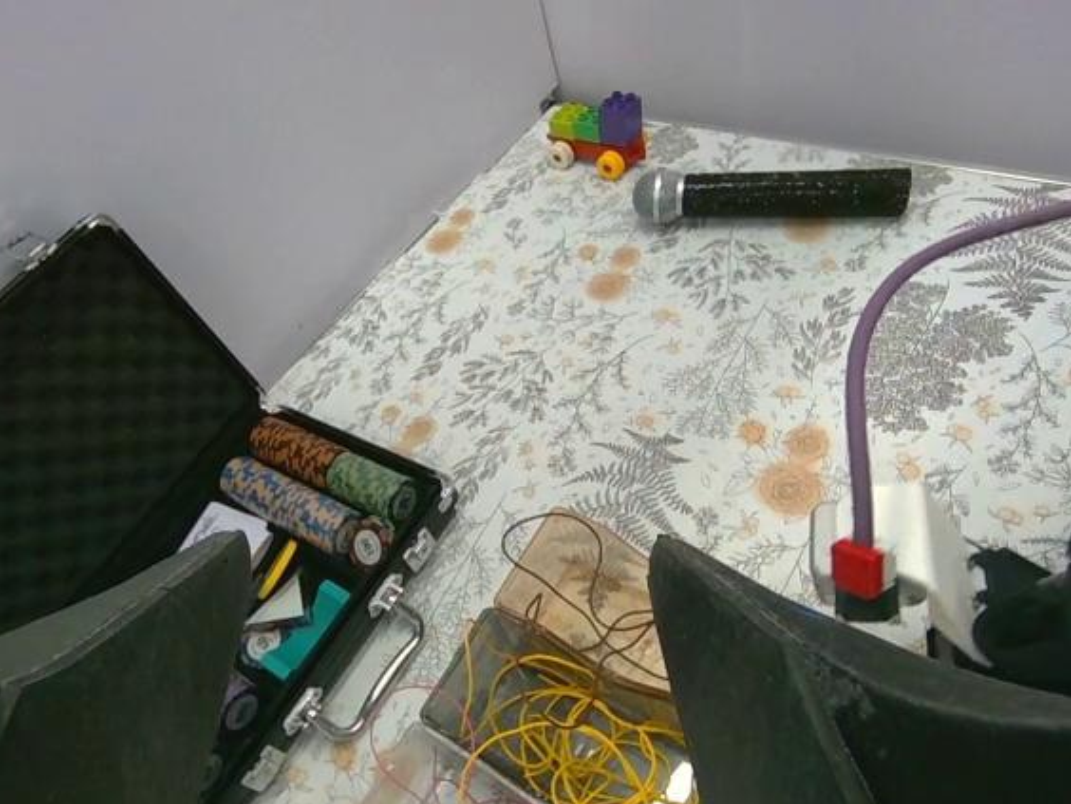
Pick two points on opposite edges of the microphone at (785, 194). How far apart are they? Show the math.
True size ≈ 22.9 cm
Opposite edges: (633, 196), (908, 194)
Size in the image = sqrt((908 - 633)^2 + (196 - 194)^2) = 275 px
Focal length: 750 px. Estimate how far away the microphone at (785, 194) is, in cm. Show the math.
Distance = focal length * true size / size in the image = 750 * 22.9 / 275 = 62.5 cm
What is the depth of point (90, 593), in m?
0.601
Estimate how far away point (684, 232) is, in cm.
70.2
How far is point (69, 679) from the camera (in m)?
0.081
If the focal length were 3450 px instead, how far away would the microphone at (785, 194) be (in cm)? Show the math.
Distance = focal length * true size / size in the image = 3450 * 22.9 / 275 = 287.3 cm
